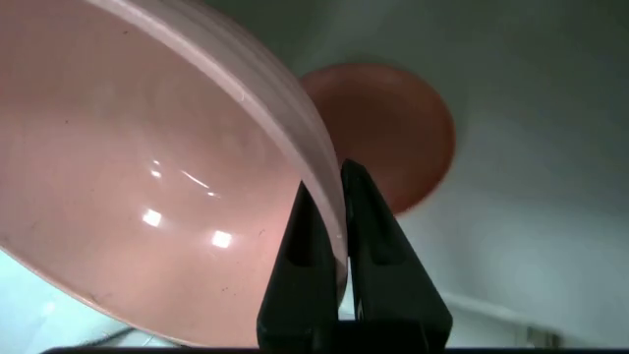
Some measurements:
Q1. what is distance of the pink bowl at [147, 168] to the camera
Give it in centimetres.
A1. 15.9 centimetres

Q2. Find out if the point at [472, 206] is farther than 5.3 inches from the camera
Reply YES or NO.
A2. YES

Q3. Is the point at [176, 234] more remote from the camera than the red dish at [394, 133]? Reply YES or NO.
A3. NO

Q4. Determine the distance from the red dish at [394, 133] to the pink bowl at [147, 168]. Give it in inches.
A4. 7.2 inches

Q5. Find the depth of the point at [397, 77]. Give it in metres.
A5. 0.272 metres

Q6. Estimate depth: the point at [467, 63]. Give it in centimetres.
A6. 28.8 centimetres

